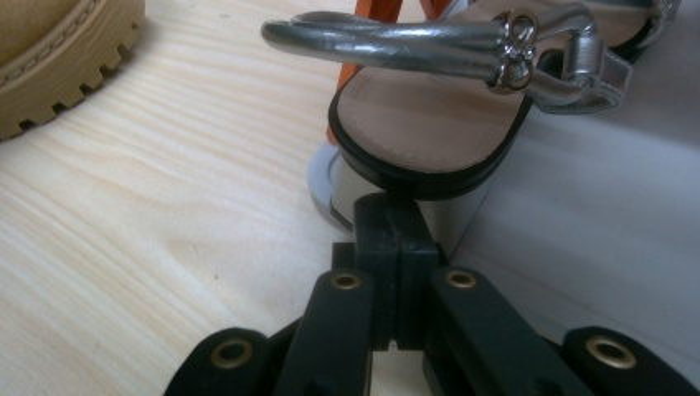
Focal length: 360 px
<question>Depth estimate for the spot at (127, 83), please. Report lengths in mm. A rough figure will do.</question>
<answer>225 mm.</answer>
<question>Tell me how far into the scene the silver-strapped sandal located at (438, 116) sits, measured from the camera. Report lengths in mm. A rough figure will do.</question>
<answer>95 mm.</answer>
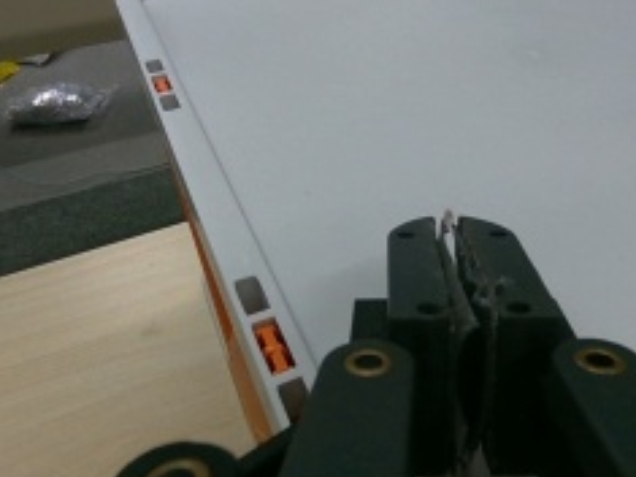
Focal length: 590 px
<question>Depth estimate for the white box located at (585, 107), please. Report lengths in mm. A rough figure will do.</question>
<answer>165 mm.</answer>
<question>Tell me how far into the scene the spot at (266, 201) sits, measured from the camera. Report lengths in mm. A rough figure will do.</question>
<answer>140 mm.</answer>
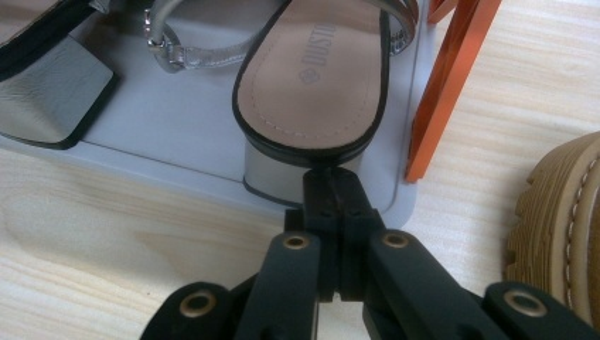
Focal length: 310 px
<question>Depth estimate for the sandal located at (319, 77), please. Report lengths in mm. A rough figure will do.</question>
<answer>94 mm.</answer>
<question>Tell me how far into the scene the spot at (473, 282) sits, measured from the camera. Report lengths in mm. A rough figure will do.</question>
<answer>139 mm.</answer>
